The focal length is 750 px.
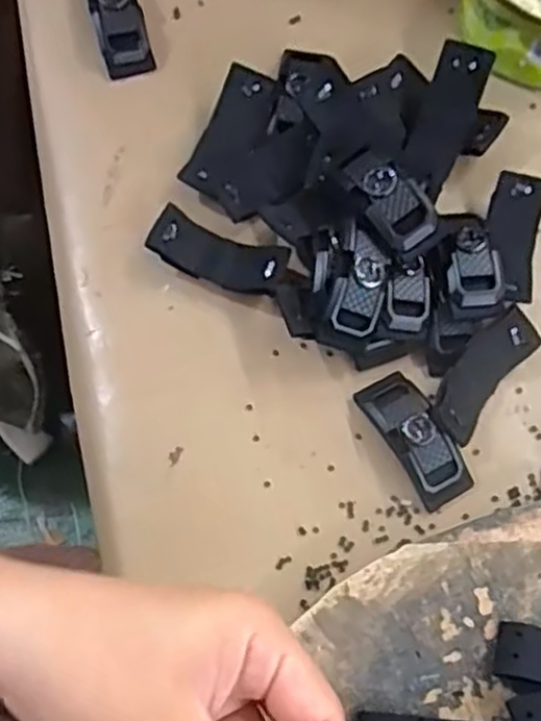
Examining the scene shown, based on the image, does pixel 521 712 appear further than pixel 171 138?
No

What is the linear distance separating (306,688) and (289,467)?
0.14 m

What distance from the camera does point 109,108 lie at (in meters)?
0.42

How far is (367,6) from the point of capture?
1.507 ft

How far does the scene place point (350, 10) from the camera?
0.46m

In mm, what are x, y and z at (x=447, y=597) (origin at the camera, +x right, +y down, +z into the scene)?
(75, 101, 309)

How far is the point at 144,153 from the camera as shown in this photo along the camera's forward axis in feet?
1.34

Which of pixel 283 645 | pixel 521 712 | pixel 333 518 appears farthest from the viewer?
pixel 333 518

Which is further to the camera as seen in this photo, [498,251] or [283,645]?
[498,251]

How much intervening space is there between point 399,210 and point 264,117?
0.10m

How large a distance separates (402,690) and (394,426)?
0.375 ft

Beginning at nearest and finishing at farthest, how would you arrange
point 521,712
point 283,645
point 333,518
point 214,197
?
point 283,645, point 521,712, point 333,518, point 214,197

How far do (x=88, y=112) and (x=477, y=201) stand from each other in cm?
20.8

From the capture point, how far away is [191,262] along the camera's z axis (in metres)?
0.37

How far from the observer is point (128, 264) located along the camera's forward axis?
382 mm

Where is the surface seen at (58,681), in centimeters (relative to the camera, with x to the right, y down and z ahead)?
(-5.8, 8.8, 19.4)

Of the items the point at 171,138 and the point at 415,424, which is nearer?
the point at 415,424

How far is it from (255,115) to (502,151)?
12.5cm

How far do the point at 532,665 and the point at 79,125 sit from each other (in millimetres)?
345

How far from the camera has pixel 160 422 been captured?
1.137ft

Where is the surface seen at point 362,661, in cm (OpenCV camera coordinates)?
(3.8, 12.5, 29.7)

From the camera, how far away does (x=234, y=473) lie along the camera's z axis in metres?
0.34

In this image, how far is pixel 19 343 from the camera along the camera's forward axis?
0.87 metres
